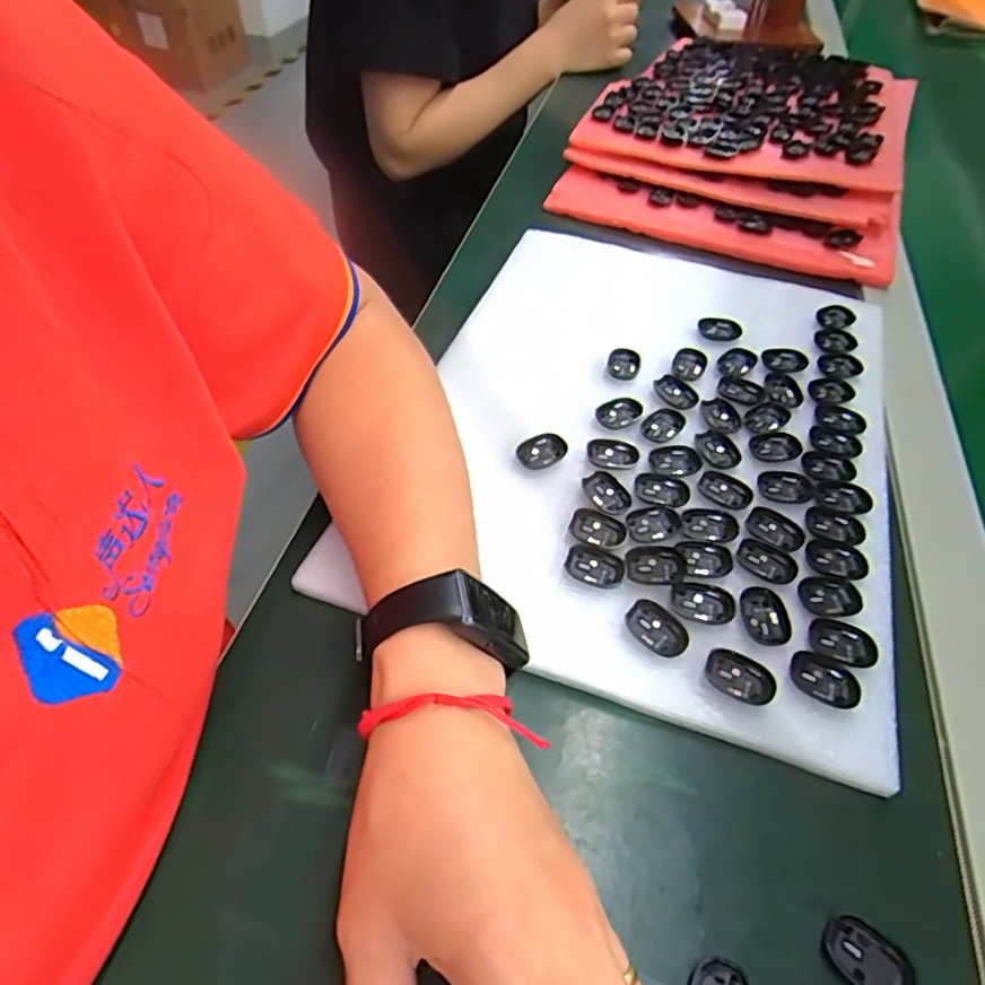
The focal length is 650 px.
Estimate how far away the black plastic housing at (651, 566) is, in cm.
30.1
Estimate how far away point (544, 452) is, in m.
0.344
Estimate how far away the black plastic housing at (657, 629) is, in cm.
28.1
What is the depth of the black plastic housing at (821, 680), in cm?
26.9
